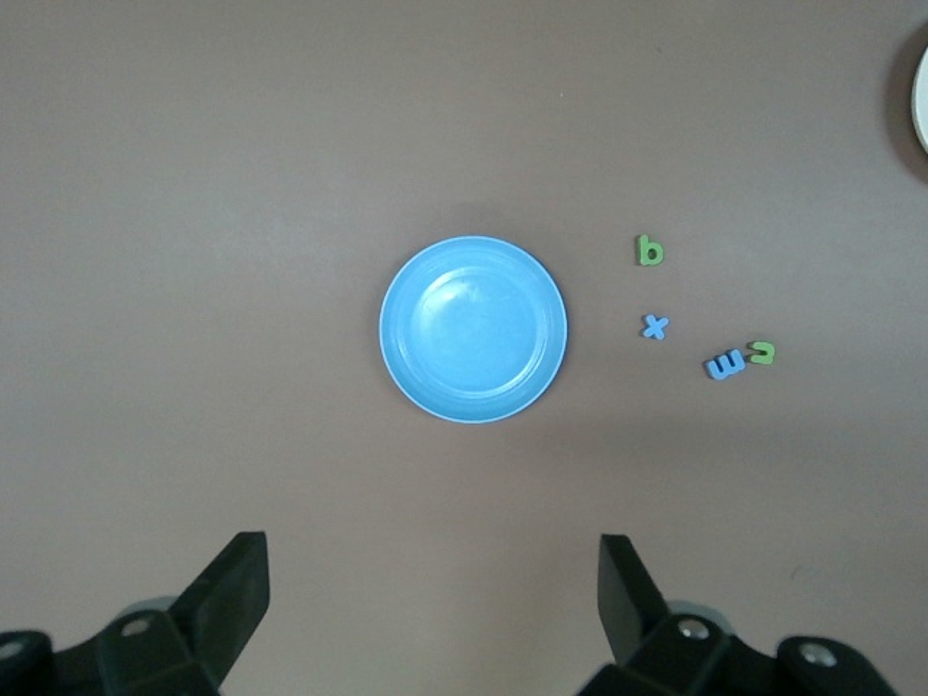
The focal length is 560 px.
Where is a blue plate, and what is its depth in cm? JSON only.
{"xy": [471, 315], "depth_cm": 61.6}
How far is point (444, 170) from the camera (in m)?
0.603
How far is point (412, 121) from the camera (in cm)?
59.8
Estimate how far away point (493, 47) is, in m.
0.586
